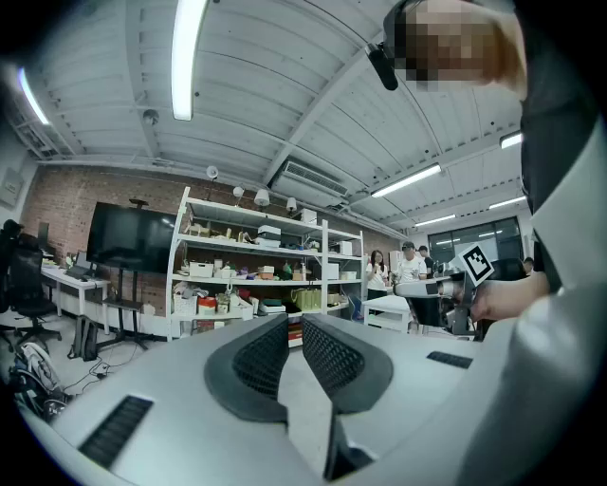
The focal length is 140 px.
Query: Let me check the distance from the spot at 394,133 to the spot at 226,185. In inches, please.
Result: 106.1 inches
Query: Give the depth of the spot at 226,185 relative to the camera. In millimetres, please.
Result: 2206 millimetres
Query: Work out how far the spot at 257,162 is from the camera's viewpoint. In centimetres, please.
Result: 220.6 centimetres
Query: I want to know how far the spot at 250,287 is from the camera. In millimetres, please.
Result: 2143 millimetres
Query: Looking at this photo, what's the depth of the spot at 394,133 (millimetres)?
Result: 1449 millimetres
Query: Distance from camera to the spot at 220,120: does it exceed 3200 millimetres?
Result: no
